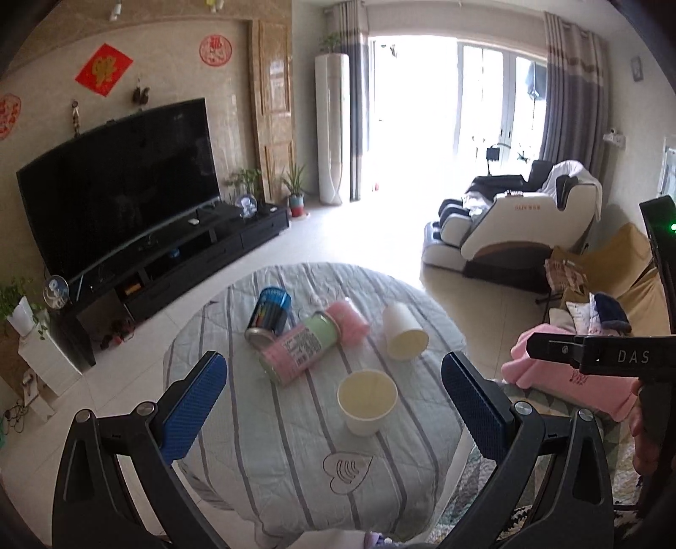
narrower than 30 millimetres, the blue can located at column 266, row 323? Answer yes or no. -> no
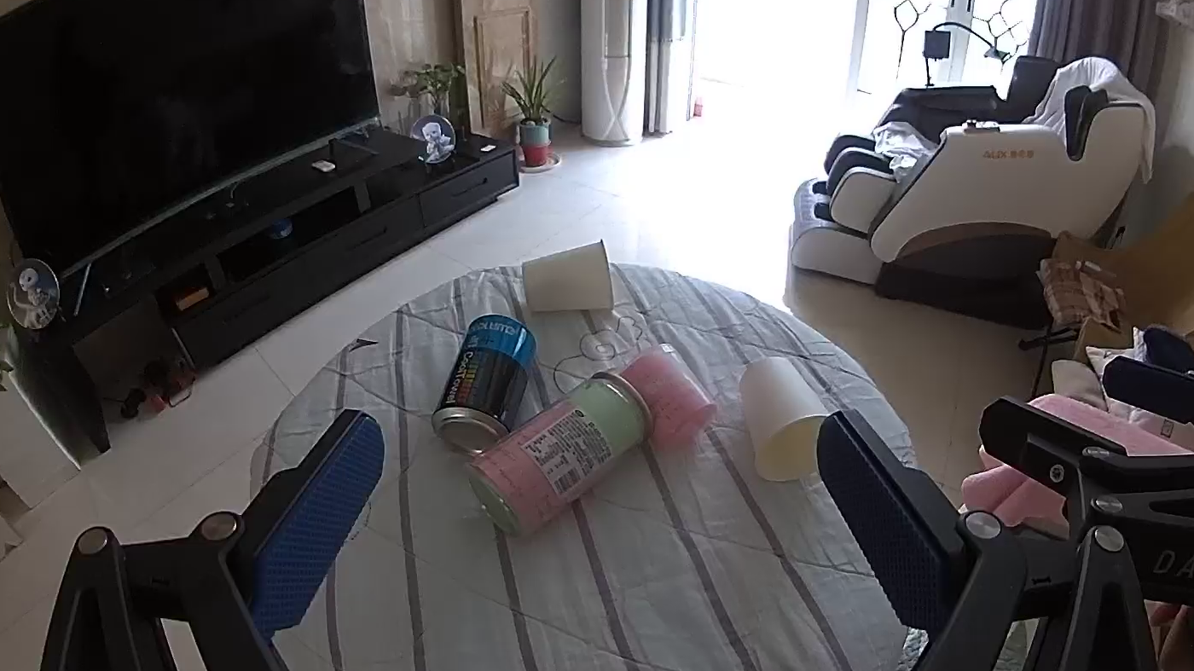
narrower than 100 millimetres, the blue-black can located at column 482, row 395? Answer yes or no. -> yes
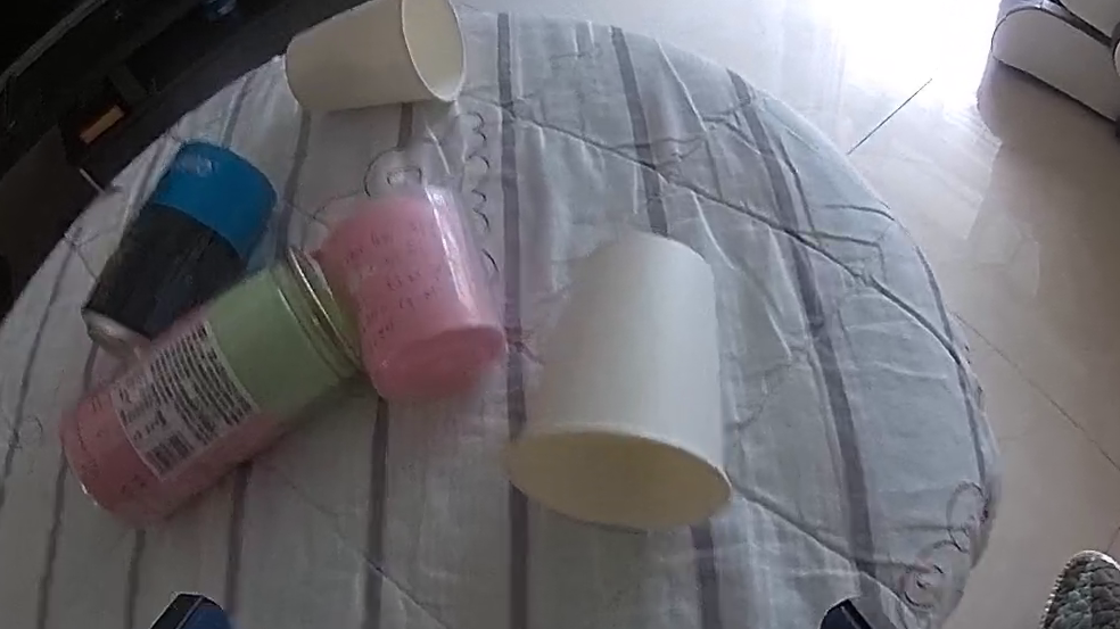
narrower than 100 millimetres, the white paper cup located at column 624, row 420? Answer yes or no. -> yes
